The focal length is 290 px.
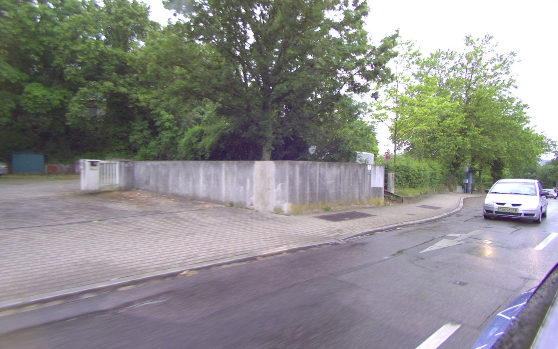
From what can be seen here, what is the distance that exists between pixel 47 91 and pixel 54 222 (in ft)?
76.0

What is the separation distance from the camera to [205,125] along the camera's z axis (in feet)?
77.8

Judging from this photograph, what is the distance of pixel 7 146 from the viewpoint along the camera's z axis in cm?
2587

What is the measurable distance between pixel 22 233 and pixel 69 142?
27.7 metres

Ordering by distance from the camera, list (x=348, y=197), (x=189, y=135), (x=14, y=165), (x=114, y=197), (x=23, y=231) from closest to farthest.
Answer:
(x=23, y=231) → (x=114, y=197) → (x=348, y=197) → (x=189, y=135) → (x=14, y=165)

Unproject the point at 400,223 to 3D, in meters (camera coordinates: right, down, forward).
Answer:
(3.81, 1.53, 8.81)

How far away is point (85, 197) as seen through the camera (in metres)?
9.57

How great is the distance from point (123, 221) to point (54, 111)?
2514 centimetres

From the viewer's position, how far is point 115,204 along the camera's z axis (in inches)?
356

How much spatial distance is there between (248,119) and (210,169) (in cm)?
357

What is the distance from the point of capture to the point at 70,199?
9.00 meters

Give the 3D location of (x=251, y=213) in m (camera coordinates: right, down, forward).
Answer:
(-0.74, 1.29, 9.12)

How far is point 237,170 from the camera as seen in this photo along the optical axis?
33.4 feet

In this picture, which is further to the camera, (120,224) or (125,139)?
(125,139)

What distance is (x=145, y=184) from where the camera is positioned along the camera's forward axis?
38.9ft

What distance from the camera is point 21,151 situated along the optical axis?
25030 millimetres

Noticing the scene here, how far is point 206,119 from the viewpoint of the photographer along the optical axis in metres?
20.9

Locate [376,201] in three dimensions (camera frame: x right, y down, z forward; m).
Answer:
(4.49, 1.31, 12.80)

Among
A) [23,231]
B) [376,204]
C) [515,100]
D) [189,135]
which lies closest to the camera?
[23,231]

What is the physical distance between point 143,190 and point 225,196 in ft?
12.9

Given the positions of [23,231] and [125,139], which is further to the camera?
[125,139]

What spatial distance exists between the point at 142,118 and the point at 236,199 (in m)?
24.4

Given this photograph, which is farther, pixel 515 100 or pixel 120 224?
pixel 515 100
